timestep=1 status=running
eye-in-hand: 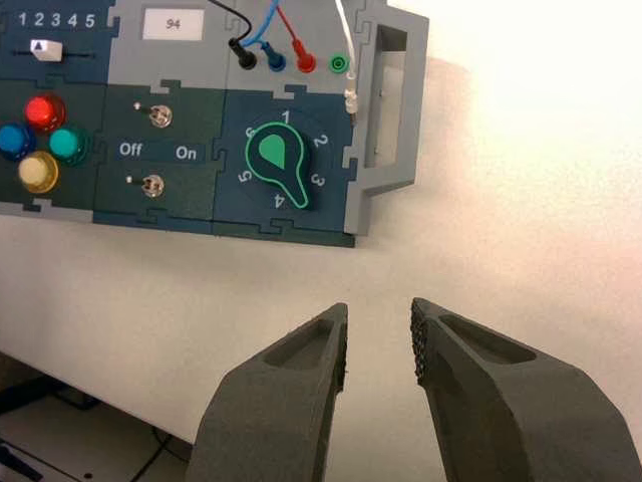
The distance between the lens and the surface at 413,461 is 37.4 centimeters.
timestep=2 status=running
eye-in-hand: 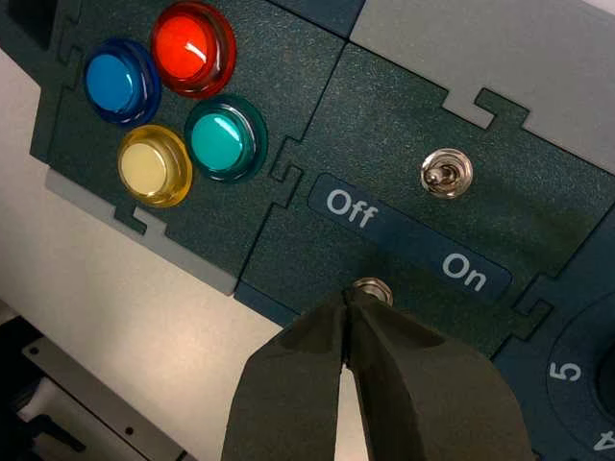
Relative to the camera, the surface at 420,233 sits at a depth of 15.2 centimeters.
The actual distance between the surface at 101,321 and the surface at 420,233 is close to 27.2 centimeters.
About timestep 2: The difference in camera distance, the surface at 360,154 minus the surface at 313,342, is 5.8 centimeters.
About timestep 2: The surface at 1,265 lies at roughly 33.5 centimeters from the camera.
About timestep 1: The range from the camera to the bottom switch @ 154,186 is 33.3 centimeters.
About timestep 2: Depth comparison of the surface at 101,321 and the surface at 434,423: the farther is the surface at 101,321.
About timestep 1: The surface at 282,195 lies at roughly 31.6 centimeters from the camera.
